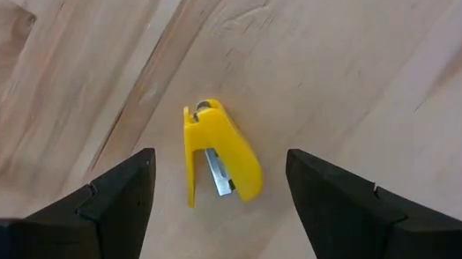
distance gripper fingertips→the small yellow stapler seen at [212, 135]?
0.012 m.
